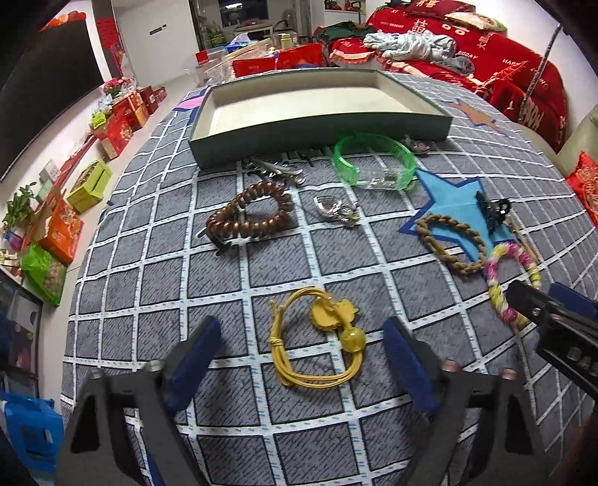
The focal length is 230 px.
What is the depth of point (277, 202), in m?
0.153
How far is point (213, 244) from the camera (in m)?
0.152
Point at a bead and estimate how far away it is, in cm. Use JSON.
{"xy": [351, 338], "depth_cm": 10.6}
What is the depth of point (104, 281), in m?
0.141
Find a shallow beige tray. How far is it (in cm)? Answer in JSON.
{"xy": [302, 108], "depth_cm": 25.6}
